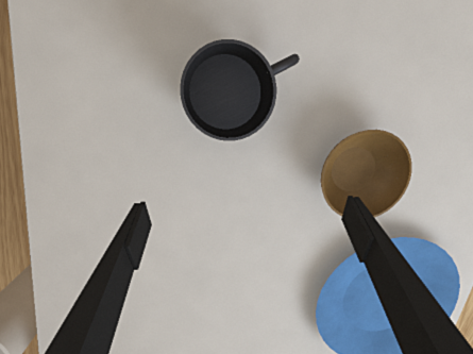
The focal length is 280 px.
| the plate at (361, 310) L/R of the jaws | Right |
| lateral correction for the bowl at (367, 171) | Right |
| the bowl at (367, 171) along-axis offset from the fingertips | 0.215 meters |
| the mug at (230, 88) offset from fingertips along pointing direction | 0.240 meters |
